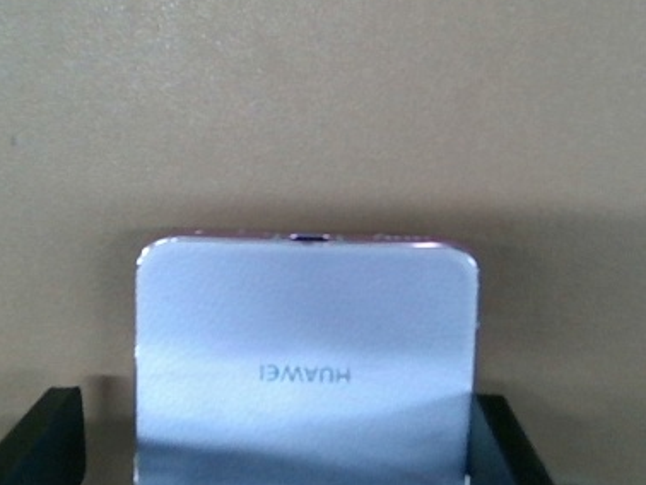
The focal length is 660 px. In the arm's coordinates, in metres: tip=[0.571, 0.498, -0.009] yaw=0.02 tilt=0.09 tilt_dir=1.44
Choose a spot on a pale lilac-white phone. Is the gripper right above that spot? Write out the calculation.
Pale lilac-white phone: at (306, 405)
Where the gripper would land: (281, 408)
Error right in the image ≈ 0.006 m
Error up in the image ≈ 0.011 m
Image right, in the arm's axes = (cos(yaw), sin(yaw)) = (cos(0.02), sin(0.02)) = (1.000, 0.020)
Image up, in the arm's axes = (-sin(yaw), cos(yaw)) = (-0.020, 1.000)
Move = error right × image right + error up × image up = 0.006 × (1.000, 0.020) + 0.011 × (-0.020, 1.000) = (0.006, 0.011) m
Goal = tip + move = (0.571, 0.498) + (0.006, 0.011) = (0.577, 0.509) m
Length of the move = √(0.006² + 0.011²) = 0.013 m
Lined up (within 0.02 m)? 0.013 < 0.02, so yes
